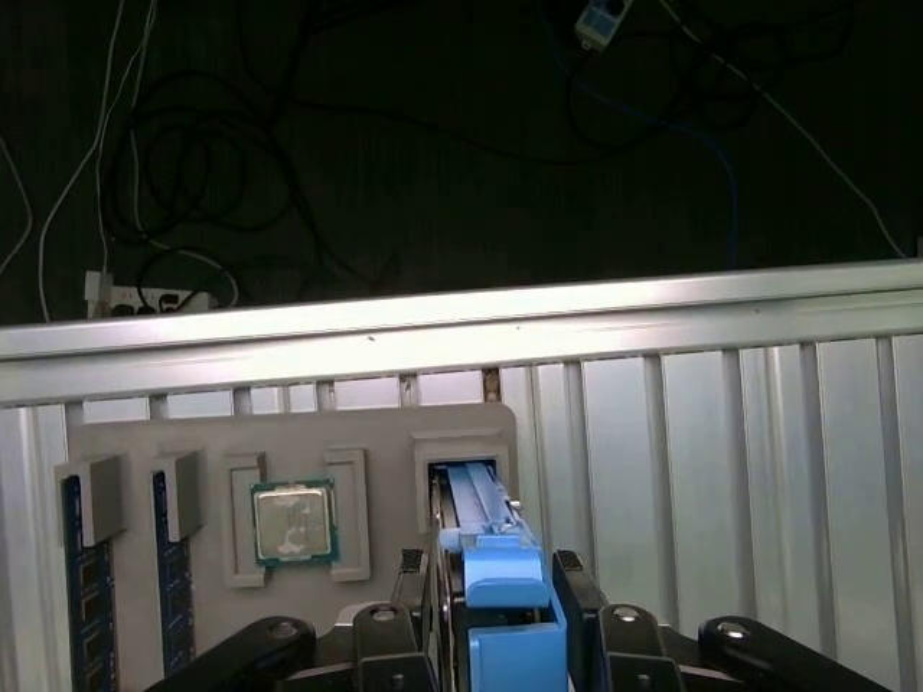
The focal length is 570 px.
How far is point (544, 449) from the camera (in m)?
0.277
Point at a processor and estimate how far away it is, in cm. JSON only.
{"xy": [296, 521], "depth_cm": 25.1}
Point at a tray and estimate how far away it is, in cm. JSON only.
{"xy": [201, 440], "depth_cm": 26.1}
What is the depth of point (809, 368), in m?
0.283
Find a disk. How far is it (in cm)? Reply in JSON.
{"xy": [483, 518], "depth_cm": 15.7}
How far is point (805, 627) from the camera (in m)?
0.283
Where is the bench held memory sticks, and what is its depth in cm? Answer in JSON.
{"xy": [75, 607], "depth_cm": 23.5}
